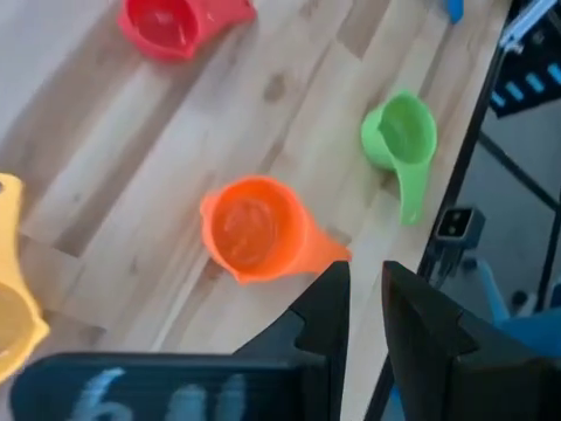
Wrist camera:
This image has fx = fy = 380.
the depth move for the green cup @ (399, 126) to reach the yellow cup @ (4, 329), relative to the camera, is closer
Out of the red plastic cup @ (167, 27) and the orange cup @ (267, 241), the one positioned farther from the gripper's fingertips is the red plastic cup.
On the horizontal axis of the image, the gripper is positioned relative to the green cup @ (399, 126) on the left.
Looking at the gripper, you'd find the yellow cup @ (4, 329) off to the left in this shot.
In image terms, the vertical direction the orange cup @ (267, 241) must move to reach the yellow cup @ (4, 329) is down.
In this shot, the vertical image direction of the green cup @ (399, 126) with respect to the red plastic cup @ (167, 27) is down.
